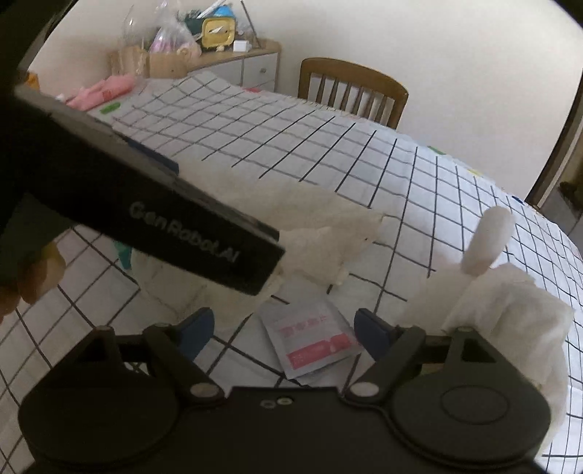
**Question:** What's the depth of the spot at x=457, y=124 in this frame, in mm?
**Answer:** Somewhere near 884 millimetres.

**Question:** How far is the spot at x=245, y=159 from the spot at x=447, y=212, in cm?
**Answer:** Just about 26 centimetres.

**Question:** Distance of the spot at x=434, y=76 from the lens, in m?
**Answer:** About 0.80 metres from the camera.

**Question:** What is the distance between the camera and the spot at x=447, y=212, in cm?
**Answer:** About 30 centimetres from the camera.

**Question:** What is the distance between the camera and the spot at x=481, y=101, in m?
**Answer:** The spot at x=481, y=101 sits about 0.77 metres away.

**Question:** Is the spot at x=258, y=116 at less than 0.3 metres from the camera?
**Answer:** Nope.

